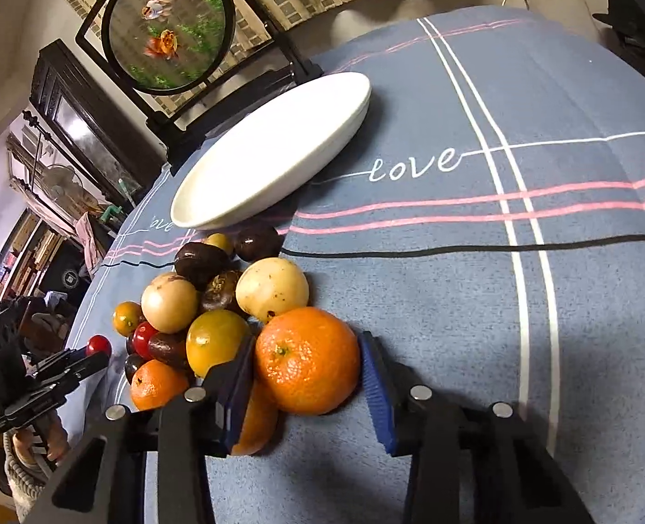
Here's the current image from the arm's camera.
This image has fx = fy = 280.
[request] Is the surface at (x=93, y=232) farther from the camera than the surface at (x=245, y=100), or is it the other way around? Answer in JSON.
[reply] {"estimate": "surface at (x=93, y=232)"}
[request] Hey, which is nearer the camera, the surface at (x=500, y=78) or the surface at (x=101, y=156)? Answer in JSON.
[reply] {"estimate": "surface at (x=500, y=78)"}
[request] What is the depth value of the surface at (x=327, y=424) in cm? Answer in JSON.
[reply] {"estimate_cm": 10.6}
[request] What's the camera depth reading for the surface at (x=159, y=181) in cm? Answer in JSON.
[reply] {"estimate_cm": 56.7}
[request] What distance is the surface at (x=199, y=68) from the camera at in cm? Answer in JSON.
[reply] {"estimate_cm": 39.6}
[request] How much distance lies between the surface at (x=101, y=156) and the surface at (x=500, y=78), point to point in cm? Answer in JSON.
[reply] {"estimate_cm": 194.9}
[request] The surface at (x=93, y=232) and the surface at (x=327, y=424): distance in cm? Answer in JSON.
[reply] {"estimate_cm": 219.5}
